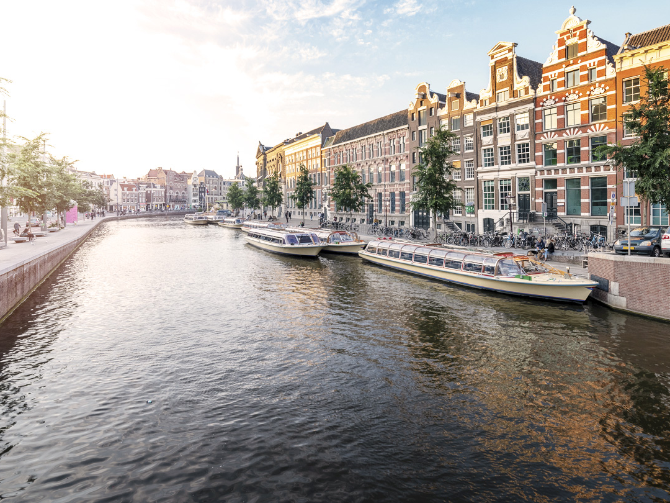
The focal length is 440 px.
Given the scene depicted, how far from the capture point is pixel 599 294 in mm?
21103

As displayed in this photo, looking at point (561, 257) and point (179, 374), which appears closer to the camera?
point (179, 374)

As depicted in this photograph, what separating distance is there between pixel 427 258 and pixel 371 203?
3921cm

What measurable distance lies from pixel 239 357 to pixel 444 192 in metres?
30.5

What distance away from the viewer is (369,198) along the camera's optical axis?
208 ft

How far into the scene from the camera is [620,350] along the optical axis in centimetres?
1474

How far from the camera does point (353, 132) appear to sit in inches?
3009

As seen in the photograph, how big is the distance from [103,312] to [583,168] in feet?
124

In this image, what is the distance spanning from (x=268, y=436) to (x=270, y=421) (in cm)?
63

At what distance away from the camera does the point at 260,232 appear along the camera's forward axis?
5252 cm

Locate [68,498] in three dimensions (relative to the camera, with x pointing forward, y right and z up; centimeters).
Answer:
(806, -466, -433)

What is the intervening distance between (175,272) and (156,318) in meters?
14.3

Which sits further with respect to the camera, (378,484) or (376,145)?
(376,145)

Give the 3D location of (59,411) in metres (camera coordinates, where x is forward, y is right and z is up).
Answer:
(11.45, -6.84, -3.99)

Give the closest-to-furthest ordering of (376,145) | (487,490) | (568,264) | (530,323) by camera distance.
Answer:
1. (487,490)
2. (530,323)
3. (568,264)
4. (376,145)

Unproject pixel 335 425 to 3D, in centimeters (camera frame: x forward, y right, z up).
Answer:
(1038, 4, -406)

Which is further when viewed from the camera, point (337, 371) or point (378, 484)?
point (337, 371)

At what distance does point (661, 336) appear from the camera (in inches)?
629

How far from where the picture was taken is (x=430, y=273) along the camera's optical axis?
1148 inches

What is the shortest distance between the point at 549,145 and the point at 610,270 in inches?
949

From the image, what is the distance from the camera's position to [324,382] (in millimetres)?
12910

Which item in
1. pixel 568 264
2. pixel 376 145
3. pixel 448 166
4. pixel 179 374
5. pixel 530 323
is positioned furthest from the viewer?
pixel 376 145

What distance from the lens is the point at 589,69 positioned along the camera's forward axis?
37.1m
